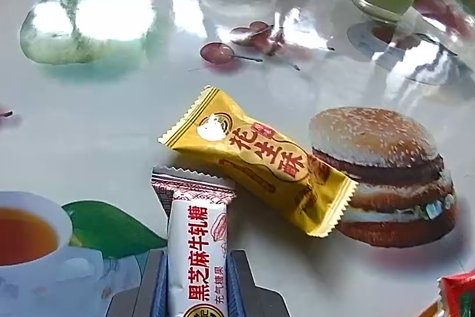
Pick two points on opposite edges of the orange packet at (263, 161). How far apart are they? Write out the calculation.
Actual size: about 8.0 cm
Endpoints: (185, 113), (343, 211)
Size in pixels = sqrt((343 - 185)^2 + (211 - 113)^2) = 186 px
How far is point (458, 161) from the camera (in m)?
0.18
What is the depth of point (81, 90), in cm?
17.0
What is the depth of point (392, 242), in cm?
14.6
